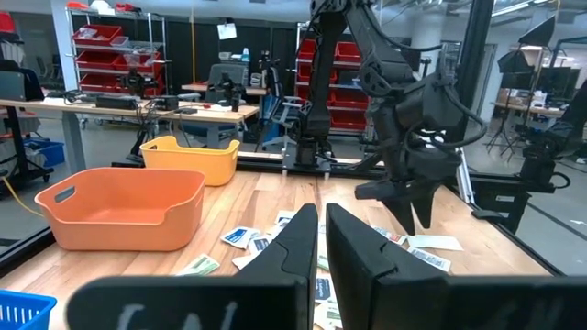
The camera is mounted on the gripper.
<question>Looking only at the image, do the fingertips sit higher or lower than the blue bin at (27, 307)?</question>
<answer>higher</answer>
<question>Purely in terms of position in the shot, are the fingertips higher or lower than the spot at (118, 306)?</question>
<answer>higher</answer>
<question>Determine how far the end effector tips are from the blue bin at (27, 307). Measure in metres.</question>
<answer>0.298</answer>
